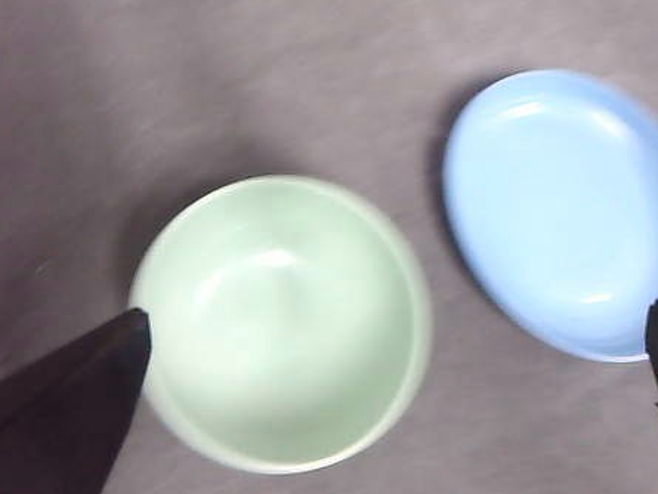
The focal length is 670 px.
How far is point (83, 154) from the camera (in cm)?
36.5
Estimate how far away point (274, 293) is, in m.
0.37
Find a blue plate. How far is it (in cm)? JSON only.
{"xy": [578, 213], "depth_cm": 46.0}
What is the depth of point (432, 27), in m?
0.49
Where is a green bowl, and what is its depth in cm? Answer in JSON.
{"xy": [283, 295], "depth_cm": 37.3}
